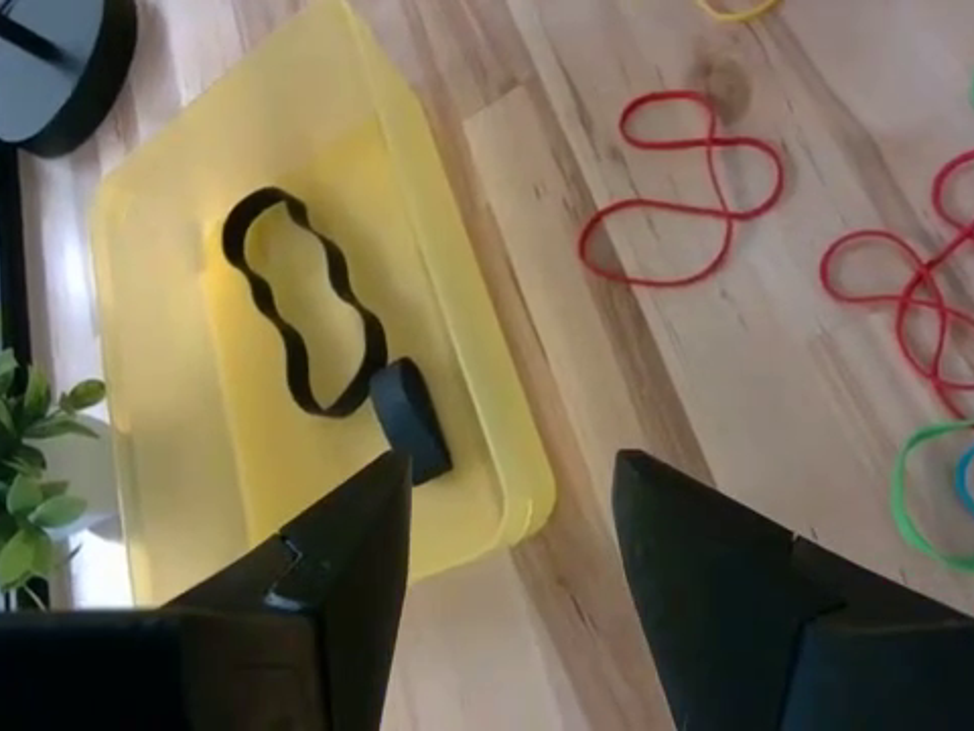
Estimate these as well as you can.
Operator: Shift needed to aim at the translucent yellow bin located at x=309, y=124, excluding any forward motion?
Robot: left by 9.4 cm, up by 6.0 cm
Operator: Forward gap along the gripper's axis between gripper tips and the translucent yellow bin?
Robot: 27.5 cm
